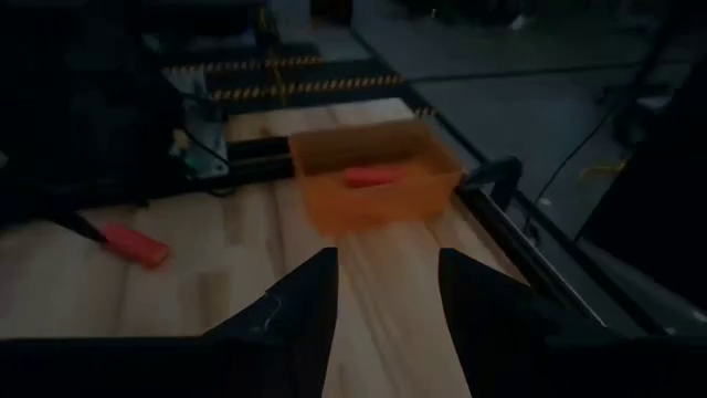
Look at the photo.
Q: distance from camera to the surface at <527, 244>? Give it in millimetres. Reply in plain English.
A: Measured from the camera, the surface at <527, 244> is 387 mm away.
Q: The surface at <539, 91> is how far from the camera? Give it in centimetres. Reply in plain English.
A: The z-distance from the camera to the surface at <539, 91> is 284.9 cm.
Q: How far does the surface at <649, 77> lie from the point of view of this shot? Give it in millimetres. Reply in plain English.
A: The depth of the surface at <649, 77> is 2741 mm.
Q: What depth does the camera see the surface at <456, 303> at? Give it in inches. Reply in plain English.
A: The camera sees the surface at <456, 303> at a depth of 3.6 in.
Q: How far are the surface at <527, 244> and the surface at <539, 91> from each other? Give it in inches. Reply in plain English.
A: distance from the surface at <527, 244> to the surface at <539, 91> is roughly 115.1 in
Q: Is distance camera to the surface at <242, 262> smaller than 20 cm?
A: No
